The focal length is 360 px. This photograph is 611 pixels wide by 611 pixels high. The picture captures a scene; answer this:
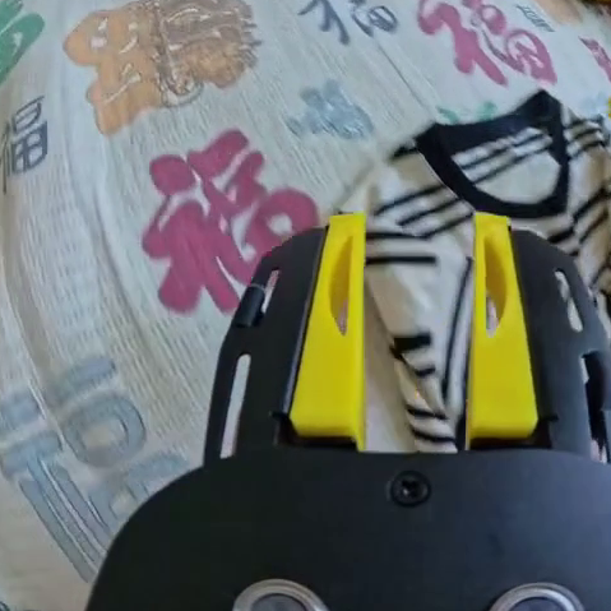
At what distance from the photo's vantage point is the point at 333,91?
25.8cm

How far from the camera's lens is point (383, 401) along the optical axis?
0.719 ft

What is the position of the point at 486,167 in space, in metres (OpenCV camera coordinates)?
(0.146, -0.110, 0.252)

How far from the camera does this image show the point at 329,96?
0.26m

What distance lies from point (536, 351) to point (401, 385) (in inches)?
6.13

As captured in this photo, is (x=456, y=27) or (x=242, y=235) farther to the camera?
(x=456, y=27)

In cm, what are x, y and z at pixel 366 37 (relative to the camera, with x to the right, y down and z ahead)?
(4.3, -24.7, 27.1)

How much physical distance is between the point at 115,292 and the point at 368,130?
0.21 metres

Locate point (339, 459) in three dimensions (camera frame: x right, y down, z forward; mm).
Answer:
(4, 26, 60)

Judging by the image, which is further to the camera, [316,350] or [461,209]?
[461,209]

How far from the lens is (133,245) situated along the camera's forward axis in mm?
222

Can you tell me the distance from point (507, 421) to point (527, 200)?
26.3 centimetres

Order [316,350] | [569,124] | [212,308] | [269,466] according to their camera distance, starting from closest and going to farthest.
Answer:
[269,466] → [316,350] → [212,308] → [569,124]

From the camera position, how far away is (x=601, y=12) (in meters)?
0.39

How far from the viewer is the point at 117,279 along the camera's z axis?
8.62 inches

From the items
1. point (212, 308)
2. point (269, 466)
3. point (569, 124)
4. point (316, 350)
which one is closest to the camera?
point (269, 466)

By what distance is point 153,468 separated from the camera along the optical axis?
0.676 ft

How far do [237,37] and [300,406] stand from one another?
30.3 centimetres

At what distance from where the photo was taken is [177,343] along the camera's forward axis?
219mm

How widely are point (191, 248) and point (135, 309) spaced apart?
5.2cm

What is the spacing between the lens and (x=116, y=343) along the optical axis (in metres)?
0.21

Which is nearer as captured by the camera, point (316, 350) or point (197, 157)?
point (316, 350)

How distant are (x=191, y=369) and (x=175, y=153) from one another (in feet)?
0.45
